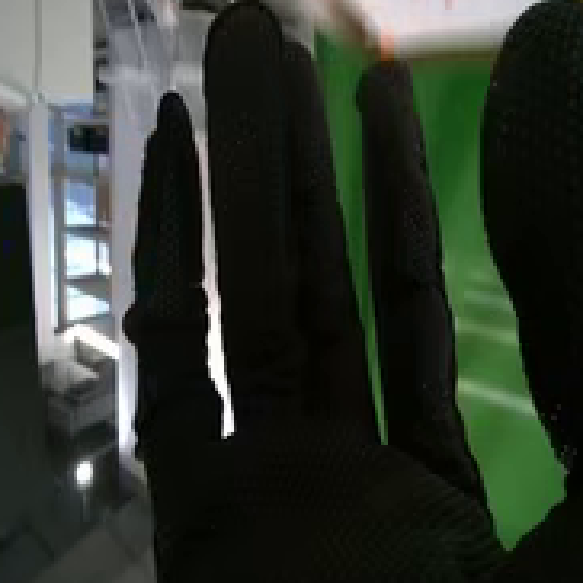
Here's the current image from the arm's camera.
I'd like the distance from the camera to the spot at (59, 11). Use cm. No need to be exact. The spot at (59, 11) sits about 177 centimeters away.
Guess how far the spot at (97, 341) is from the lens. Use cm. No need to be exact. Estimated at 446 centimeters.
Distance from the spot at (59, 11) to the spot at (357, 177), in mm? Roughly 1543 millimeters in a straight line.
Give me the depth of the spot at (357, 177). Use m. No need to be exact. Depth: 1.24 meters.
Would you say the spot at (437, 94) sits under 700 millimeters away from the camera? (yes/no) no
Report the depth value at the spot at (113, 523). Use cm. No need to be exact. Looks like 319 centimeters.
